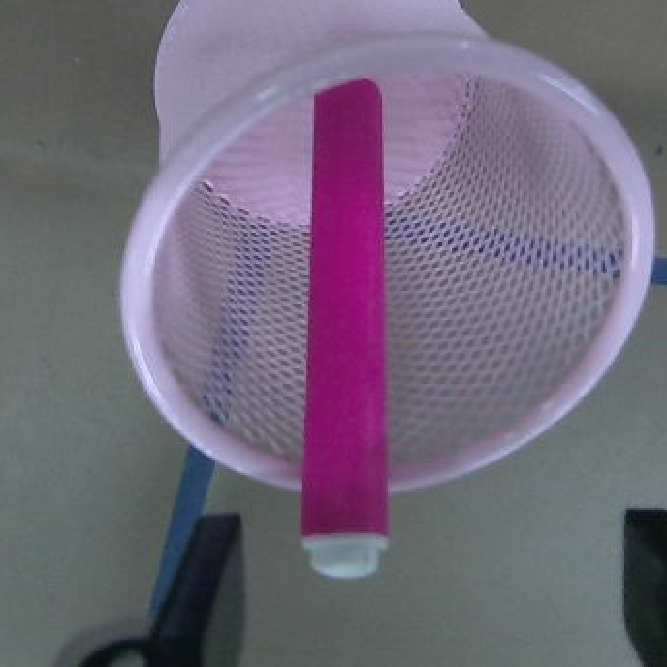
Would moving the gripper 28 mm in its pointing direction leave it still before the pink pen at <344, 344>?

no

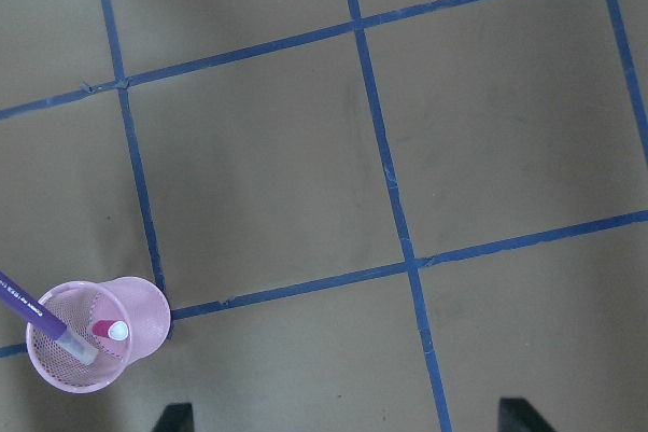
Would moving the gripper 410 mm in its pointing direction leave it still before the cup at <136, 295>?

no

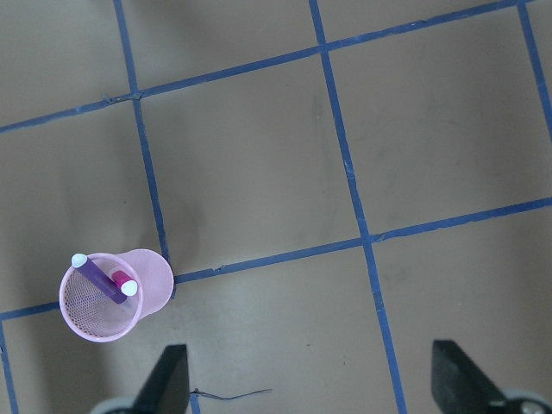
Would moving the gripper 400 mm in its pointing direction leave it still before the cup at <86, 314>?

no

